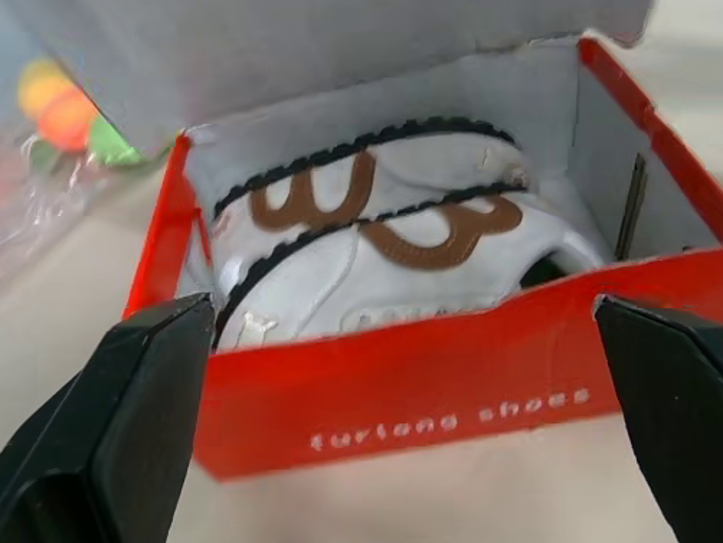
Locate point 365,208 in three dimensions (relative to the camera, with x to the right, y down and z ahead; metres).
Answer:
(0.001, -0.025, 0.229)

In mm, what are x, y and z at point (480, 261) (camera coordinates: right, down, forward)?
(41, -3, 195)

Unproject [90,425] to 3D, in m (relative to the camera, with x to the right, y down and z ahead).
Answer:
(-0.030, 0.017, 0.062)

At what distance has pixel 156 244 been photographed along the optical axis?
21.4 cm

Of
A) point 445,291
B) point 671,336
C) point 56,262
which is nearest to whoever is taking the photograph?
point 671,336

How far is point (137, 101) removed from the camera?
250 mm

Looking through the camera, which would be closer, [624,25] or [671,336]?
[671,336]

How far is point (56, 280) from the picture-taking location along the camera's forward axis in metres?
0.35

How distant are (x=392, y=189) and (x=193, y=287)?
9.0 centimetres

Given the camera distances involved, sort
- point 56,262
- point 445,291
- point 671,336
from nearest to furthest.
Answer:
point 671,336, point 445,291, point 56,262

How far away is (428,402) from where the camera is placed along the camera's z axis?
189mm

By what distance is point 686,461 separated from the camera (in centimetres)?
7.6

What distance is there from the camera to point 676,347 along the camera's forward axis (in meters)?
0.08

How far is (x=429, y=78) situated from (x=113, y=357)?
21.2 centimetres

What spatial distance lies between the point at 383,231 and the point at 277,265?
0.137ft

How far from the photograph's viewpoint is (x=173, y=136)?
0.27 metres

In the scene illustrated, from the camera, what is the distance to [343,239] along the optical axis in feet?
0.69

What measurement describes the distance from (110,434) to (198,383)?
0.107 ft

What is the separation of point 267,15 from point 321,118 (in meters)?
0.05

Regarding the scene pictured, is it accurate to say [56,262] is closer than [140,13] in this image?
No

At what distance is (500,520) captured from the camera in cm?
19.0

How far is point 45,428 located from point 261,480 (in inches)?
6.82

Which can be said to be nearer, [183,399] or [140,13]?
[183,399]
